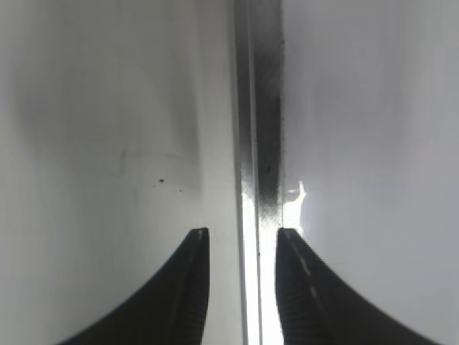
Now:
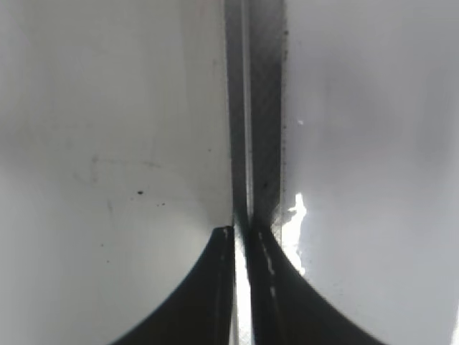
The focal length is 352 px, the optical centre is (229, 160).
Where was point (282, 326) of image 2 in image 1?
on the gripper
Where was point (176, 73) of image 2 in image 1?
[192, 78]
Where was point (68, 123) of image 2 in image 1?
[101, 121]
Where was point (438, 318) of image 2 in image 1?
[421, 292]
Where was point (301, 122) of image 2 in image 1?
[297, 116]
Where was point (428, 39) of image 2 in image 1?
[398, 48]
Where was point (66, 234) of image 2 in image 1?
[95, 219]
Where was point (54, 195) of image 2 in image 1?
[86, 184]
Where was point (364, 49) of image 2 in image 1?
[347, 57]
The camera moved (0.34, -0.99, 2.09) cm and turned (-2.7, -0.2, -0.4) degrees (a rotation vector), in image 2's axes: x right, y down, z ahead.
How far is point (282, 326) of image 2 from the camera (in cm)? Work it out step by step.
Match in image 1: it moves with the camera, so can't triangulate
Depth by eye ≈ 6.7 cm
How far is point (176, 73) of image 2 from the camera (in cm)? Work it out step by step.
Match in image 1: (192, 78)
Lens distortion: small
Corrected for the turn = (192, 78) rotated by (2.7, 0.2, 0.4) degrees = (193, 60)
Parallax in x = 193 - 176 = 17 px
Pixels from centre = 193 - 229 = -36 px
Depth = (focal length × move right - pixels from centre × move ahead) / parallax = (352 × 0.34 - (-36) × 2.09) / 17 = (119.68 - (-75.24)) / 17 = 194.92 / 17 = 11.5 cm
